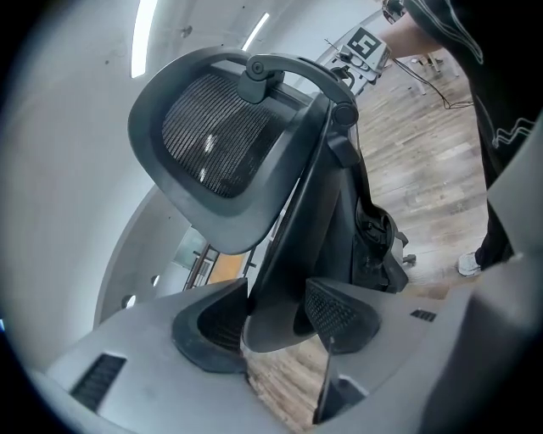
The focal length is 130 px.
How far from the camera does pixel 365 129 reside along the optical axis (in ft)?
5.02

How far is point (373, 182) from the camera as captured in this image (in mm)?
1122

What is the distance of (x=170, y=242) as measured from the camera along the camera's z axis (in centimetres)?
501.5

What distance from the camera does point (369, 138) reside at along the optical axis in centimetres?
138.8

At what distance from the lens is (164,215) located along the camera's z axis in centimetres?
424.6

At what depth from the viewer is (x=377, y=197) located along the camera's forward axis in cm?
102.1

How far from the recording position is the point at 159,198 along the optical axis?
3.71 metres

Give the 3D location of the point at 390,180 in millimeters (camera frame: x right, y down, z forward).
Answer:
(1129, -347, 948)

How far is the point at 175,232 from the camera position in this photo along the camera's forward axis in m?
5.19

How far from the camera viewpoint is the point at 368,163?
4.160 ft
